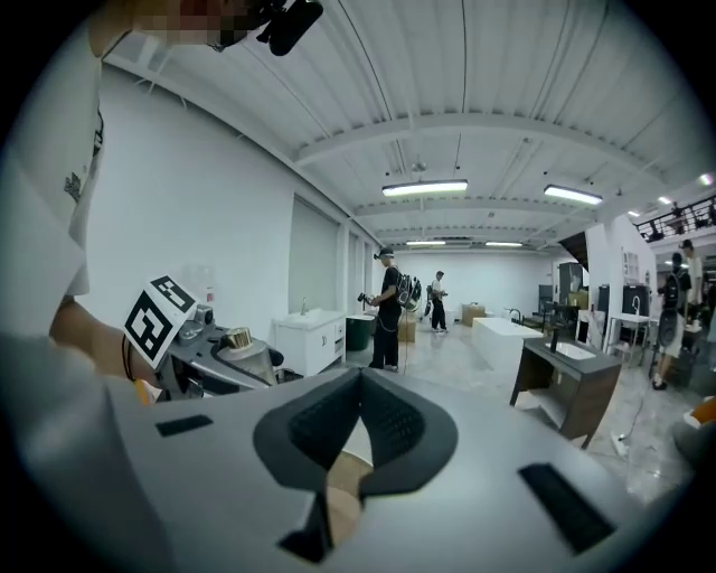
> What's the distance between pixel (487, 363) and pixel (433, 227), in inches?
148.9 in
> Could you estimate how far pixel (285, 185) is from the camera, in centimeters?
202.2 cm
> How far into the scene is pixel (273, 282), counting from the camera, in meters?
1.924 m
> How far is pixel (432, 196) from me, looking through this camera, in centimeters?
294.3 cm
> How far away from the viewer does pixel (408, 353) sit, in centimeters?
306.4 cm
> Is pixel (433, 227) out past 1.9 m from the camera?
yes
